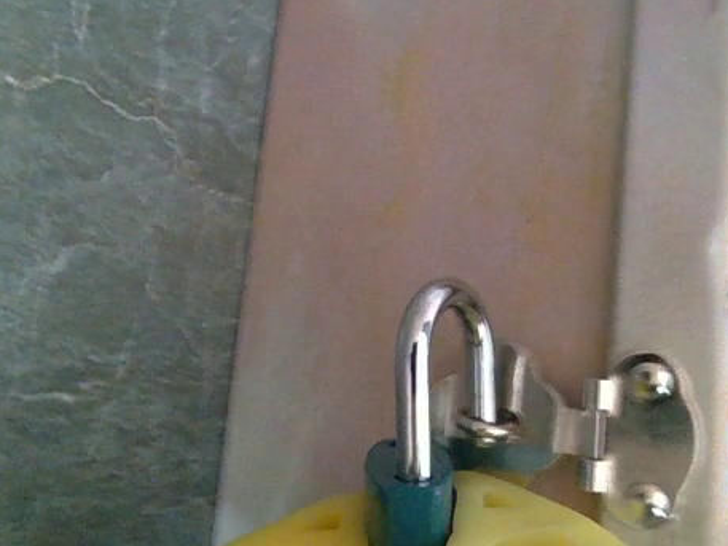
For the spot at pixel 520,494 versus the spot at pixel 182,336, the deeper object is the spot at pixel 182,336.
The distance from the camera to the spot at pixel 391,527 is 0.074 metres.
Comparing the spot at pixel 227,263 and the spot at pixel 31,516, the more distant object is the spot at pixel 227,263.
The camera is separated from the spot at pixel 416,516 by 0.074 metres.
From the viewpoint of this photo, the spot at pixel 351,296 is 0.120 metres away.
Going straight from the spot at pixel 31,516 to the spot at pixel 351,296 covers 0.061 metres.
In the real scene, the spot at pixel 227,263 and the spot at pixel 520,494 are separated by 0.068 metres, point to point.
